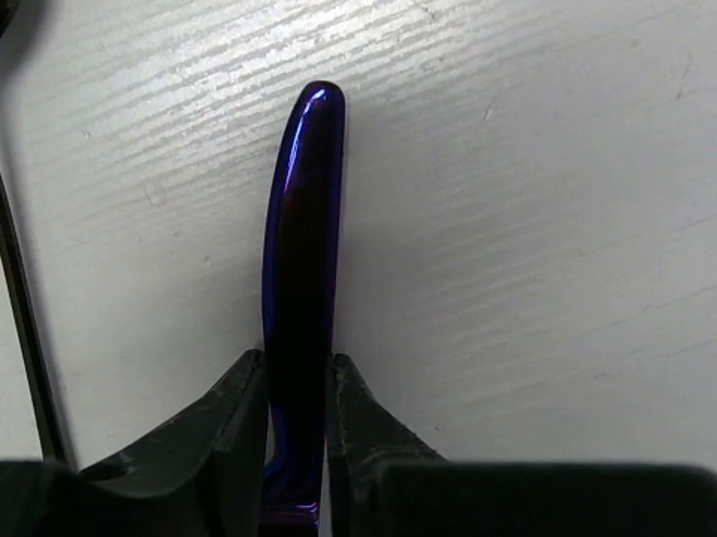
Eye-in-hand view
The camera depth at the spot at pixel 408,266 is 5.6 in.
Looking through the camera, the spot at pixel 413,373 is about 5.9 in away.
The picture puts the spot at pixel 66,263 at a depth of 5.5 in.
